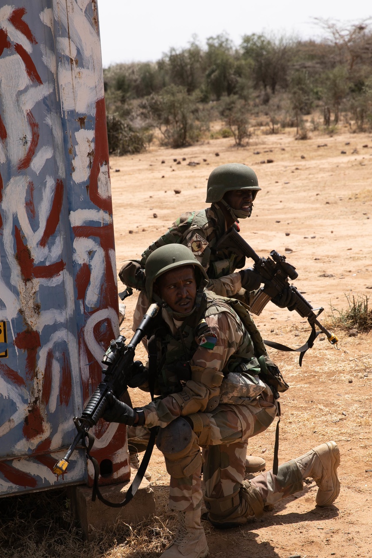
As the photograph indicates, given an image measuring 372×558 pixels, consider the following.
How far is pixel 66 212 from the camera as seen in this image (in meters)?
3.08

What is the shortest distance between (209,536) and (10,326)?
1396 millimetres

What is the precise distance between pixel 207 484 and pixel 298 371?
2.12 m

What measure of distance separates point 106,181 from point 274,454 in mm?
1565

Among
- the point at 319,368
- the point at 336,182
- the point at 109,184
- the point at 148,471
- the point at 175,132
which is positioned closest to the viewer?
the point at 109,184

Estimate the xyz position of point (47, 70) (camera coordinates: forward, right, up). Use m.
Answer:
(2.97, -0.62, 0.93)

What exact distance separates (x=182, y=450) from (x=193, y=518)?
344mm

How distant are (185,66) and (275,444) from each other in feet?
110

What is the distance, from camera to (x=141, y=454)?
4279 mm

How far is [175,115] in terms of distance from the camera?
20193 mm

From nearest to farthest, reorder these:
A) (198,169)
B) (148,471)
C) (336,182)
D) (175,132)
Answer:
1. (148,471)
2. (336,182)
3. (198,169)
4. (175,132)

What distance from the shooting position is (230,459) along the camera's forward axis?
3289 millimetres

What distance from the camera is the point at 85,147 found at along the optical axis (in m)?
3.05

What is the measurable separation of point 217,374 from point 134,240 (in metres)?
6.99

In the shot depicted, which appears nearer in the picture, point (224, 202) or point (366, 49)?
point (224, 202)

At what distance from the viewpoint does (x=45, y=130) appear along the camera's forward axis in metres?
3.00

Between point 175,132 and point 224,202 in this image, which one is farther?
point 175,132

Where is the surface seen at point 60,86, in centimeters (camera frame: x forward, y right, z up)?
(297, -56, 86)

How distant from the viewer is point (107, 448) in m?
3.27

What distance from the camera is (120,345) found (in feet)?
9.20

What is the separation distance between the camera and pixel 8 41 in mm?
2908

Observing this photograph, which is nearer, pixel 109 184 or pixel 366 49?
pixel 109 184

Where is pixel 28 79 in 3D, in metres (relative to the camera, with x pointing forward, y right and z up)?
(2.95, -0.70, 0.89)
